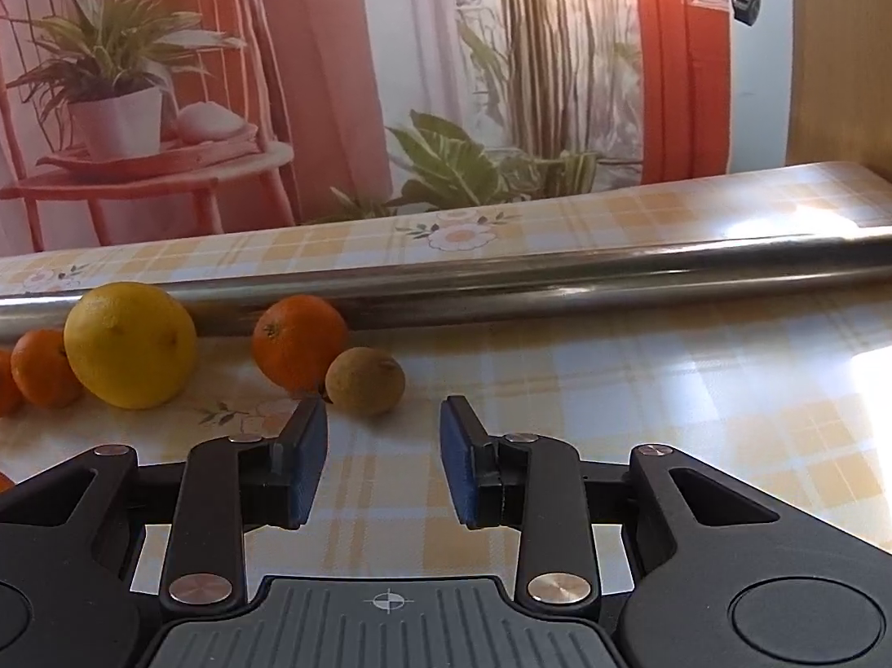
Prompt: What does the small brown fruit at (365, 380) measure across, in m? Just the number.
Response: 0.029

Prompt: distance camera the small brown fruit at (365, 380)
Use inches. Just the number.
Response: 8.5

